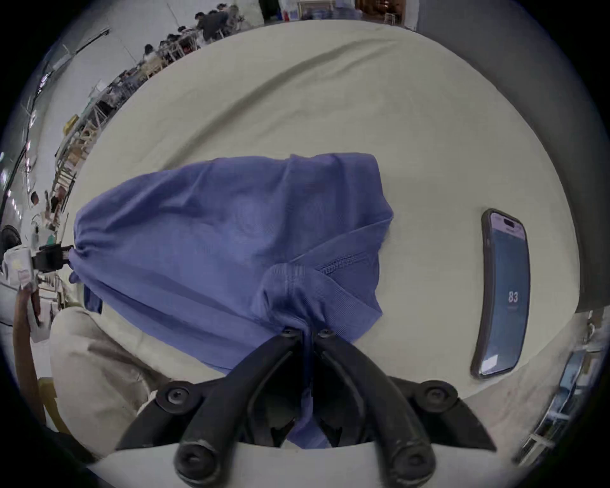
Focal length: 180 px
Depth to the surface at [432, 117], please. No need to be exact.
140mm
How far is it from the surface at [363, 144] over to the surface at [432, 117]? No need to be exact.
116mm
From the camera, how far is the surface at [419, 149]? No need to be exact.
129mm
